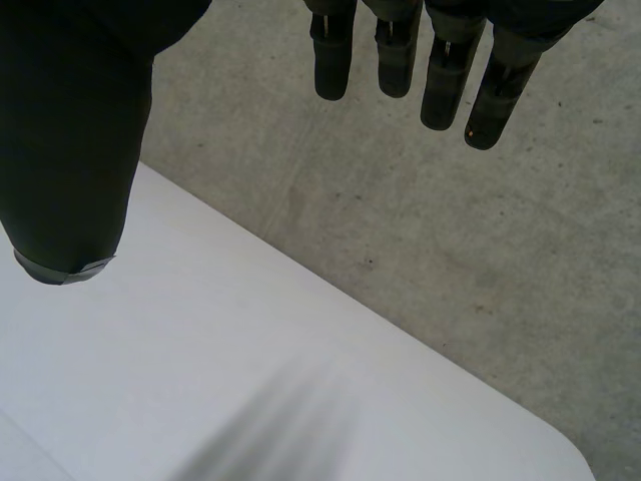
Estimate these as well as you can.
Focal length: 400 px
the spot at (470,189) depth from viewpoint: 65.2 centimetres
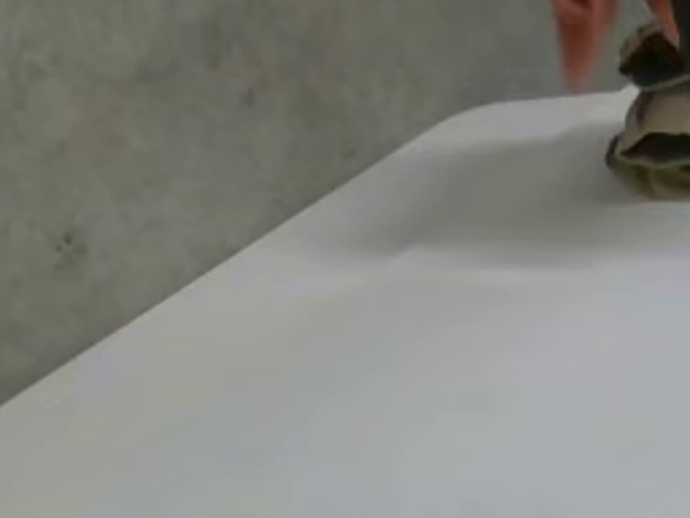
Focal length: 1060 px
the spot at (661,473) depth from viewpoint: 41.5 centimetres
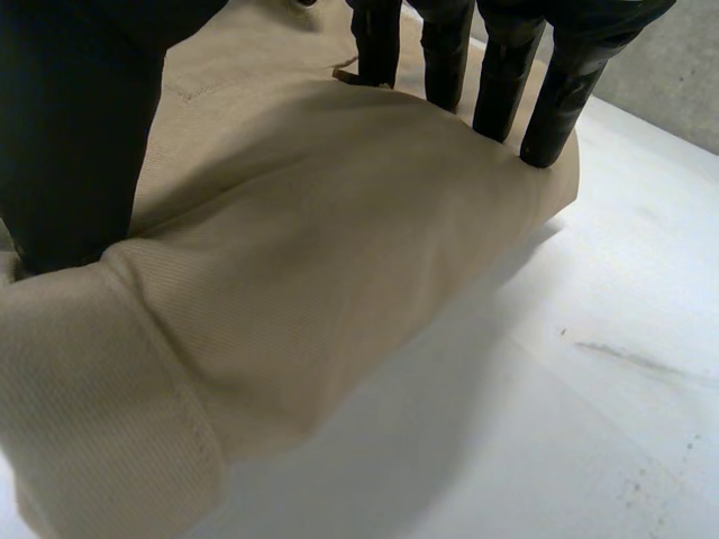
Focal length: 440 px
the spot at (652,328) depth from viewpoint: 18.3 centimetres
